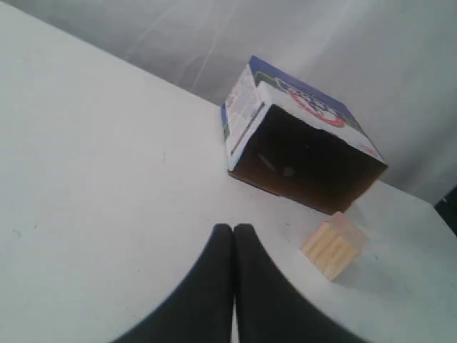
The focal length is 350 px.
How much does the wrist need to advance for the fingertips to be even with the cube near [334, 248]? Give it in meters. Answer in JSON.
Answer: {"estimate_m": 0.297}
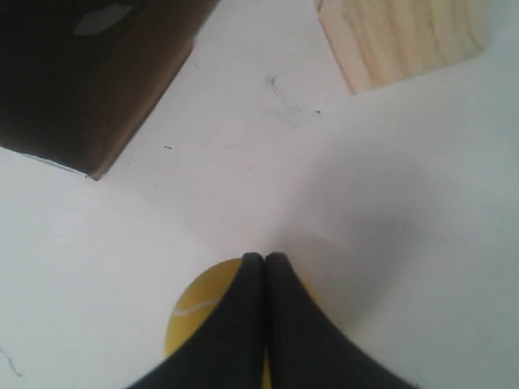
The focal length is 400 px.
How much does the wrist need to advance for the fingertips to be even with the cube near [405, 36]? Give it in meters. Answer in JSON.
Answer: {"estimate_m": 0.072}
